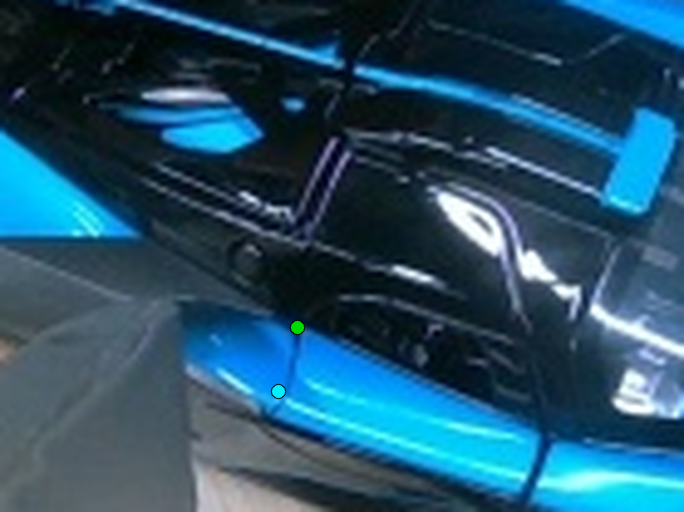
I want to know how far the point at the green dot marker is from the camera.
From the viewpoint of this photo, the point at the green dot marker is 0.10 m away.
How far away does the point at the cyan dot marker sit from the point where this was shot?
Along the camera's viewing axis, the point at the cyan dot marker is 0.10 m out.
